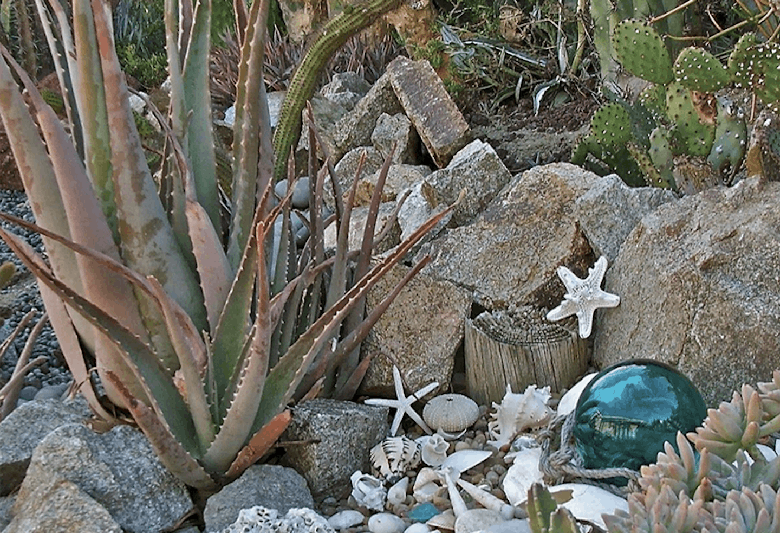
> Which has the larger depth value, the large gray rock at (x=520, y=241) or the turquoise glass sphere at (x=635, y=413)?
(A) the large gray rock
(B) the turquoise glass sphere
(A) the large gray rock
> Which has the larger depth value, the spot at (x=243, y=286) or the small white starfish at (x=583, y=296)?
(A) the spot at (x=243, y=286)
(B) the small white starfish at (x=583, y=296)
(B) the small white starfish at (x=583, y=296)
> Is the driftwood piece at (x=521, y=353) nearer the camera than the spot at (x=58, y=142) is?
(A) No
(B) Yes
(A) No
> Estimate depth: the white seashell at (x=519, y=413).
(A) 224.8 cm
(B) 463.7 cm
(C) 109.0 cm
(A) 224.8 cm
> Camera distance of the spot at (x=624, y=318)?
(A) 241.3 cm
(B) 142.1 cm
(A) 241.3 cm
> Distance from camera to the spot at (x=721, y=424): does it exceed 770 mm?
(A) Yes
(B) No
(A) Yes
